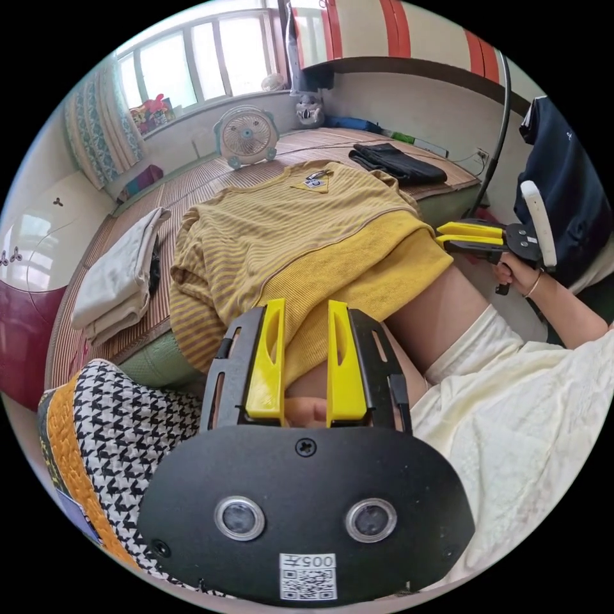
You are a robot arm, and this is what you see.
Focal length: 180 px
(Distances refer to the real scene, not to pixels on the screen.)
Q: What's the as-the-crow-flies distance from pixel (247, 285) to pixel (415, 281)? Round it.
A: 31cm
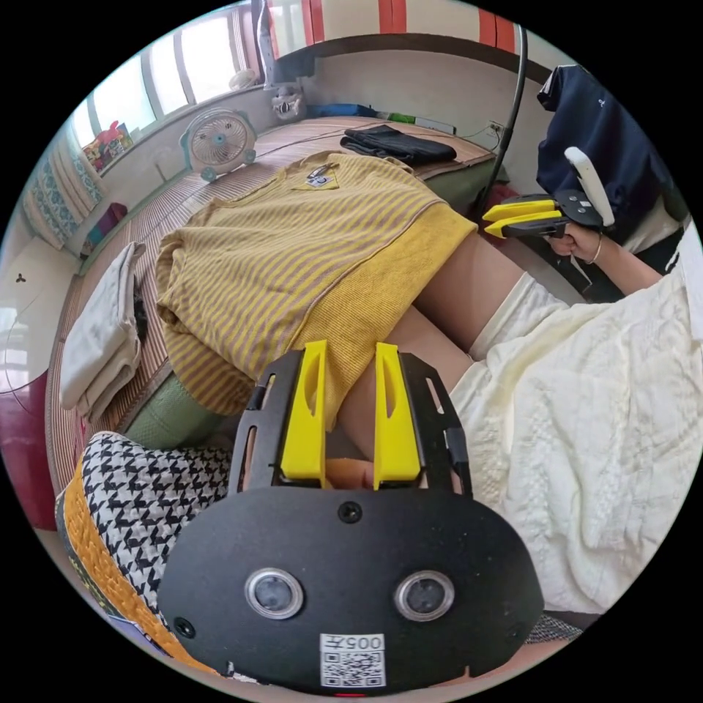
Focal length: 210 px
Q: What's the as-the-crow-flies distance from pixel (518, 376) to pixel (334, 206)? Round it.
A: 47cm
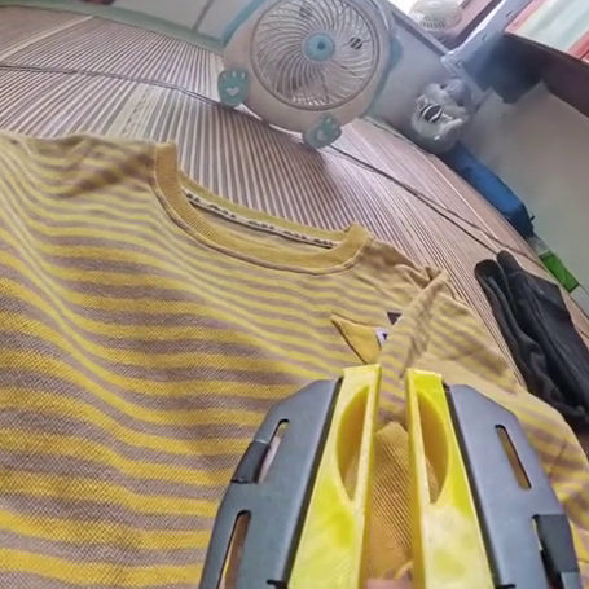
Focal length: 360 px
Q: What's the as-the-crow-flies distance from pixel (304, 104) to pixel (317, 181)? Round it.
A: 23cm
